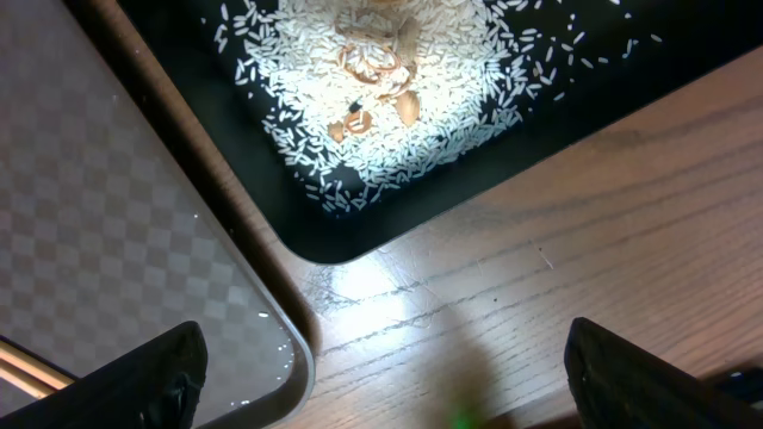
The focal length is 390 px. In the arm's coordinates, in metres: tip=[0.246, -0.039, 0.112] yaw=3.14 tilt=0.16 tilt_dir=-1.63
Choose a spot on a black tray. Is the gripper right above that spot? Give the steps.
Black tray: at (708, 30)
Where the gripper would land: (376, 237)
Offset right in the picture ≈ 0.156 m
Offset up in the picture ≈ 0.095 m
Picture right, in the arm's axes = (cos(yaw), sin(yaw)) = (cos(3.14), sin(3.14)) = (-1.000, 0.002)
Picture up, in the arm's axes = (-sin(yaw), cos(yaw)) = (-0.002, -1.000)
Move = offset right × picture right + offset up × picture up = 0.156 × (-1.000, 0.002) + 0.095 × (-0.002, -1.000) = (-0.156, -0.095) m
Target = tip + move = (0.246, -0.039) + (-0.156, -0.095) = (0.090, -0.134) m
Length of the move = √((-0.156)² + (-0.095)²) = 0.183 m
Lined up (within 0.02 m)? 0.183 ≥ 0.02, so no
